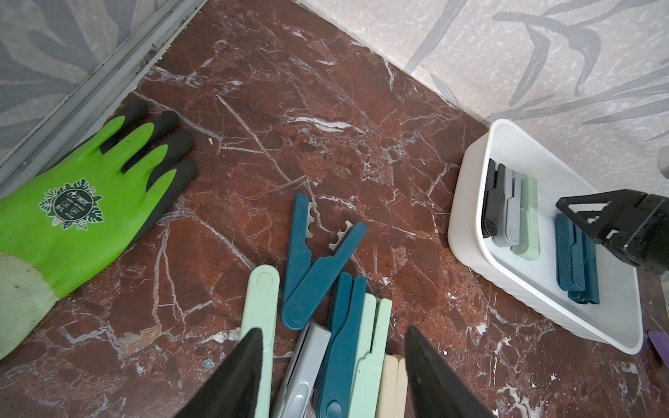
Depth estimate for the green glove, please. Measure in cm.

21.5

sideways move needed to align with the green glove, in cm? Use signs: + is left.

22.0

